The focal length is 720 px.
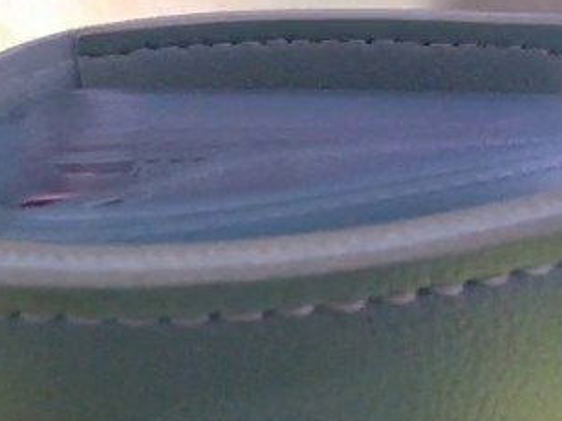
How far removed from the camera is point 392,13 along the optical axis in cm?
8.3

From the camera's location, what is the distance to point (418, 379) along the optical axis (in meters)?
0.051

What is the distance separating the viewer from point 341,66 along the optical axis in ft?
0.256

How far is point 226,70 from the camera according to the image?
76 millimetres

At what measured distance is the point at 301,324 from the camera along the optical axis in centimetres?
4.8

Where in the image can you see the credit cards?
(264, 161)

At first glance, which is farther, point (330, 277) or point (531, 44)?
point (531, 44)

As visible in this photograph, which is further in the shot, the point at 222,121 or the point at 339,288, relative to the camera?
the point at 222,121

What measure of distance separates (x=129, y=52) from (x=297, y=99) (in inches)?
0.73

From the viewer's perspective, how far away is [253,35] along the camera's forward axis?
76mm

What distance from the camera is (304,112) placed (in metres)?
0.075

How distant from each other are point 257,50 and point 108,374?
40 mm

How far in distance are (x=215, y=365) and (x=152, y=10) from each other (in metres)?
0.070

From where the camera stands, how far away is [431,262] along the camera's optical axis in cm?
4.7

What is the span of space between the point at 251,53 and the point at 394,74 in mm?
16

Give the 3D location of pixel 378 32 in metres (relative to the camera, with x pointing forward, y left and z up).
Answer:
(0.077, -0.011, 0.020)

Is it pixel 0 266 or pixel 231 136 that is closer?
pixel 0 266

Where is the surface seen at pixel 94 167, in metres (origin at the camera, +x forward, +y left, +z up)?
(0.074, 0.019, 0.005)
